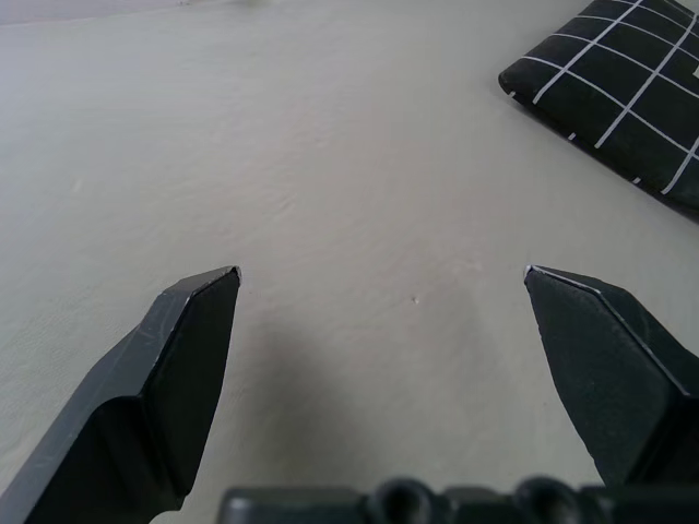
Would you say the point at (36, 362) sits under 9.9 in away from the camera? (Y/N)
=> Y
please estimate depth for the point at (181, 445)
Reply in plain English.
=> I'd estimate 2.6 in.
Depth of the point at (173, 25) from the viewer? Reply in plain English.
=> Estimated at 7.7 in.
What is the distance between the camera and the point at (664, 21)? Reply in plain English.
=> Somewhere near 9.7 in.
